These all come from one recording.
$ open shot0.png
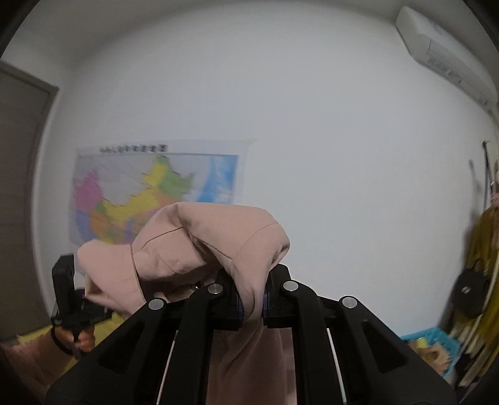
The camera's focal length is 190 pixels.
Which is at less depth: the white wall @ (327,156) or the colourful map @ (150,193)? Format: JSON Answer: {"estimate": "white wall"}
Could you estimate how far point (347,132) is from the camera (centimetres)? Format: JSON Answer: {"estimate_cm": 52.2}
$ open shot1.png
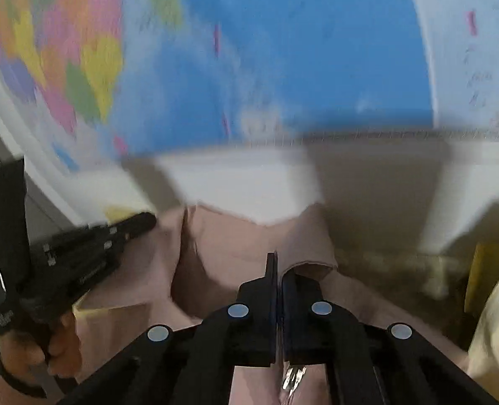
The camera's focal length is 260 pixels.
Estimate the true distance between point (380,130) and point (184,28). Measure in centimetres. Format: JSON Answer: {"estimate_cm": 12.5}
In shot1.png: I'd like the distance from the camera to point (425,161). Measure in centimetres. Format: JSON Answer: {"estimate_cm": 11.8}
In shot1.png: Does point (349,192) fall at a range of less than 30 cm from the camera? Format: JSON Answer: {"estimate": true}
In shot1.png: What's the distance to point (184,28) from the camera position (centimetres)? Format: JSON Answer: {"estimate_cm": 12.2}
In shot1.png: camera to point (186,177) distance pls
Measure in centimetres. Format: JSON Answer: {"estimate_cm": 25.1}
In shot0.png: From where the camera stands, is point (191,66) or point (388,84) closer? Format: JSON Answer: {"estimate": "point (388,84)"}
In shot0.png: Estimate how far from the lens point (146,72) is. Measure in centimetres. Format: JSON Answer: {"estimate_cm": 64.5}
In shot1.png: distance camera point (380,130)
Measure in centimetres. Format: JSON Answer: {"estimate_cm": 11.8}
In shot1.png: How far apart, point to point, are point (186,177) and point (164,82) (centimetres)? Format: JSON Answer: {"estimate_cm": 10.6}
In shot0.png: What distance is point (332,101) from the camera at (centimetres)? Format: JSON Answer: {"estimate_cm": 52.9}
